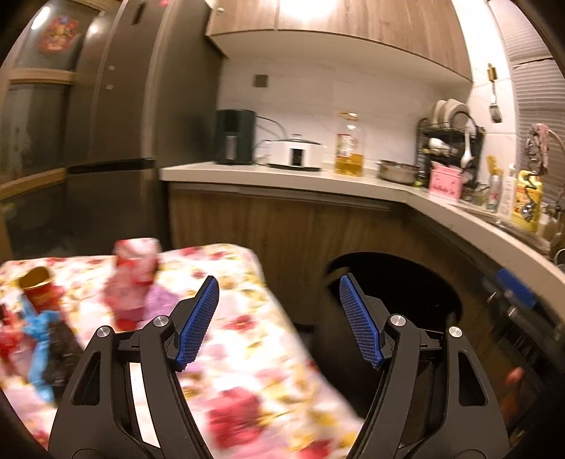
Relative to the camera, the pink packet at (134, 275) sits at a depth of 22 centimeters.
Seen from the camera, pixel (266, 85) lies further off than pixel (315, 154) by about 15 centimeters.
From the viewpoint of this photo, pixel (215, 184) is 79 centimeters away.
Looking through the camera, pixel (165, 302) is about 23 centimeters away.
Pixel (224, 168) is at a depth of 84 centimeters.
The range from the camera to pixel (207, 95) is 102 centimeters.
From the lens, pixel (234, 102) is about 118 centimeters away.
